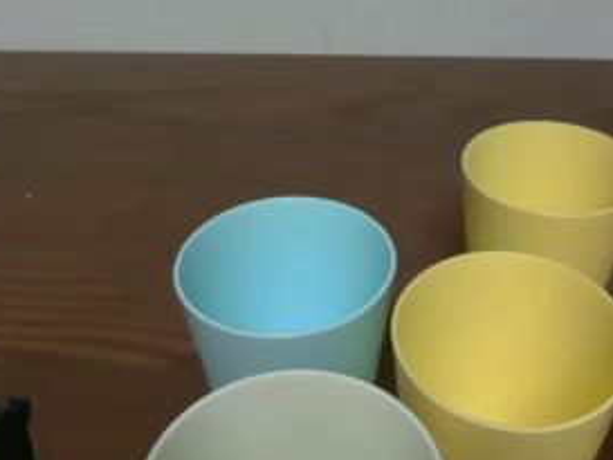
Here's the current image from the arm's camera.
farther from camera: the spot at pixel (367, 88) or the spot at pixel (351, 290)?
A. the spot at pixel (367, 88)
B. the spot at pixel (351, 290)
A
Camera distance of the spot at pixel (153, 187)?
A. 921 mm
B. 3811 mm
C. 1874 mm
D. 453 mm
D
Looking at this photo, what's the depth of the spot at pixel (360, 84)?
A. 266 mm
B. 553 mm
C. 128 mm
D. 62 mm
B
